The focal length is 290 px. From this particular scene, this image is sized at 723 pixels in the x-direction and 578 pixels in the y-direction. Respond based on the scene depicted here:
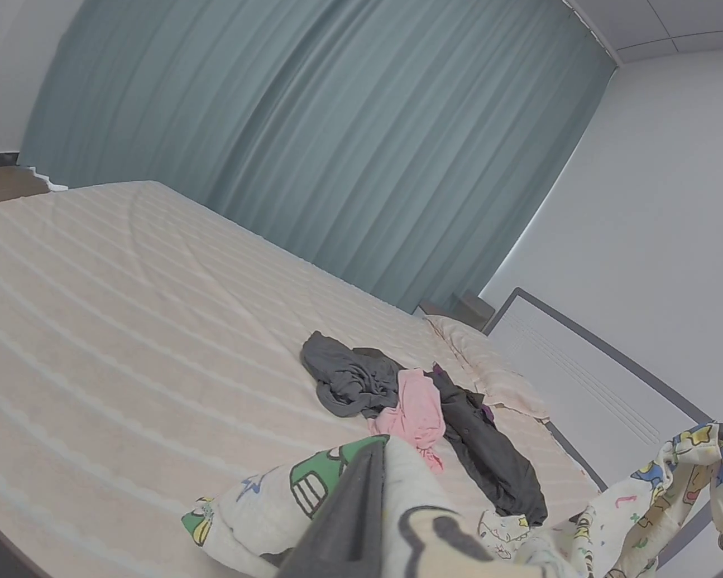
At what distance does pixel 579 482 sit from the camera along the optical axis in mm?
705

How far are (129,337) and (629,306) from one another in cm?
163.9

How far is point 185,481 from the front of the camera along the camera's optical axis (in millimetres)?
264

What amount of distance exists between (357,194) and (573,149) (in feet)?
5.228

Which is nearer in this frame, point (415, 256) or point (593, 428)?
point (593, 428)

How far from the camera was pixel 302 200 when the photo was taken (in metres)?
1.567

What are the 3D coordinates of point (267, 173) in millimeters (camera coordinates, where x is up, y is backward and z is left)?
(627, -1491, 519)

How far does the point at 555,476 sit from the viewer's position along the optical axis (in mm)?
684

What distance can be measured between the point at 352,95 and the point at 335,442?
1.611 metres

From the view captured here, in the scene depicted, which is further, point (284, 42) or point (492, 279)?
point (492, 279)

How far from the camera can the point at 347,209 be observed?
1.619 meters

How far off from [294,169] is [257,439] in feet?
4.706

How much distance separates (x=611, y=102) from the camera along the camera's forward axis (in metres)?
1.409

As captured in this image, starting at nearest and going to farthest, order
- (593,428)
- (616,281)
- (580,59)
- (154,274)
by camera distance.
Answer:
1. (154,274)
2. (593,428)
3. (616,281)
4. (580,59)

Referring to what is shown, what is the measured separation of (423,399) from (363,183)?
1314mm

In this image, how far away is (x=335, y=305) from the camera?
105.3 centimetres

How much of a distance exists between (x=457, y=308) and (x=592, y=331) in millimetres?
915

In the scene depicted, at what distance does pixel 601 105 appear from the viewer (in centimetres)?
149.8

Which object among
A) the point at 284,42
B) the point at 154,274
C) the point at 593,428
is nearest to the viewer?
the point at 154,274

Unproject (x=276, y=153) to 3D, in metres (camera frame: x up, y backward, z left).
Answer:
(0.732, -1.459, 0.464)

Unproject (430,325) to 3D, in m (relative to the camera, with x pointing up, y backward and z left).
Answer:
(-0.197, -1.523, -0.369)

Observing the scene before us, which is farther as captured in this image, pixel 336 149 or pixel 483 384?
pixel 336 149

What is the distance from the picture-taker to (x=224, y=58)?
1236 millimetres
